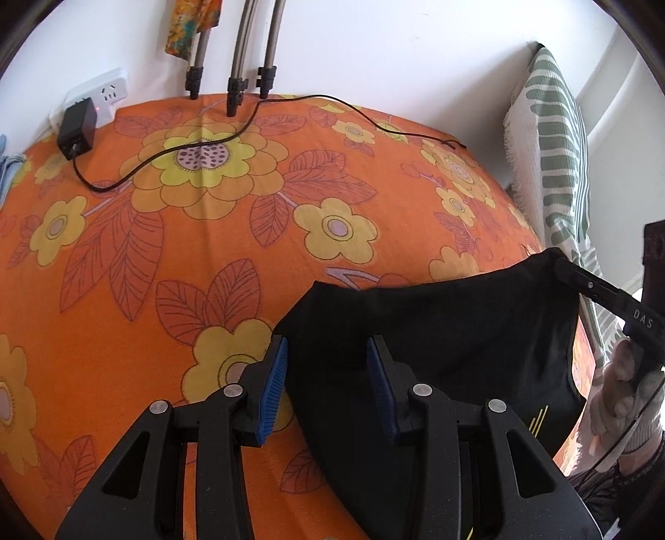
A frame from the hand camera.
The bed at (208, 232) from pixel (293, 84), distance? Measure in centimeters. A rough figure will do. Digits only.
32
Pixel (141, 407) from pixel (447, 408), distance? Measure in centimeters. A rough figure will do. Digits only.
15
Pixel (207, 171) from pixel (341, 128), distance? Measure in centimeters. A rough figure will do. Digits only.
21
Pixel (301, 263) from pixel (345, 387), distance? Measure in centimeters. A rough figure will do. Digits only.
9
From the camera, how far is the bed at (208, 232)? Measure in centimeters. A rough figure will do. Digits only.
17
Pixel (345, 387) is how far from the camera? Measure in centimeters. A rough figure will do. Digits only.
13
